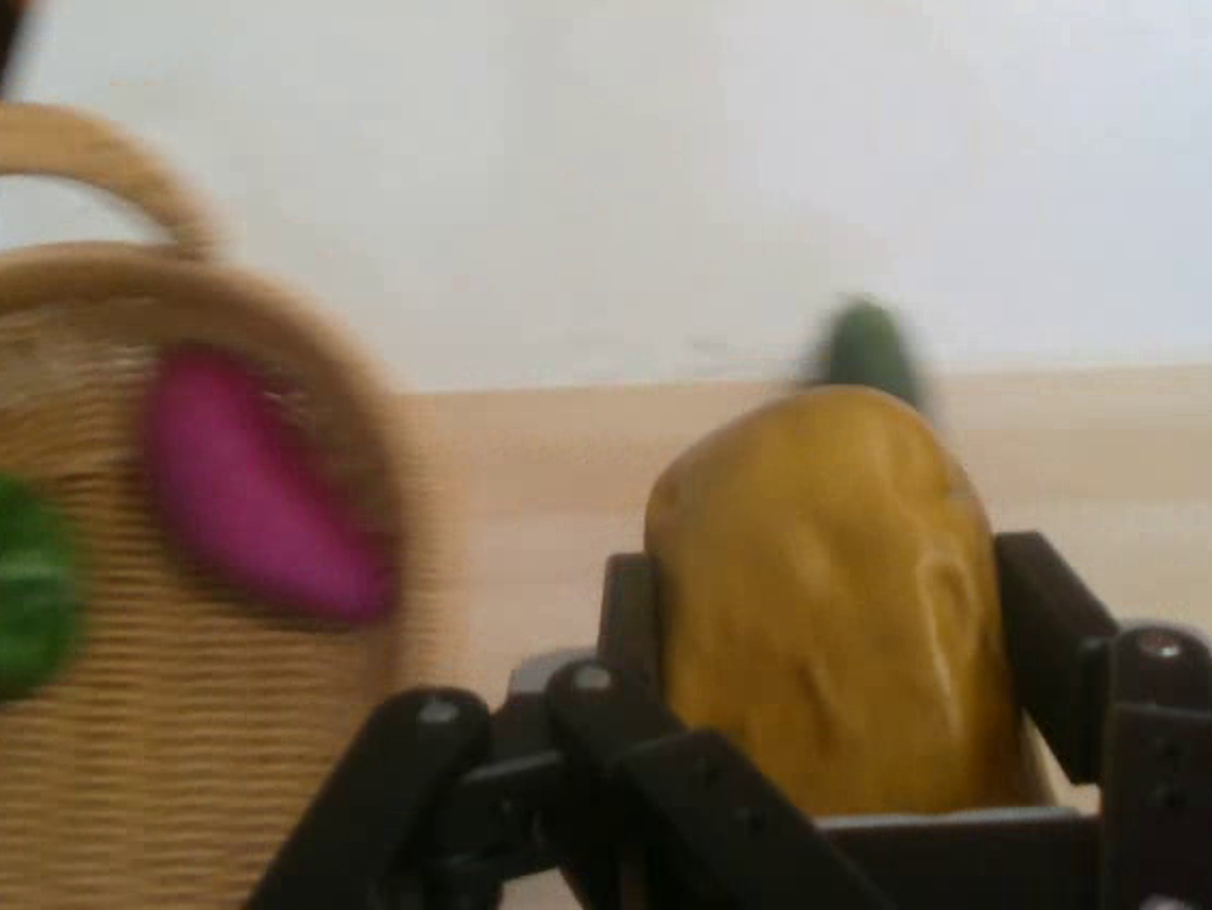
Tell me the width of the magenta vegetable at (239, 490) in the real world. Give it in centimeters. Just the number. 4.8
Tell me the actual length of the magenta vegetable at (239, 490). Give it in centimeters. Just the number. 10.3
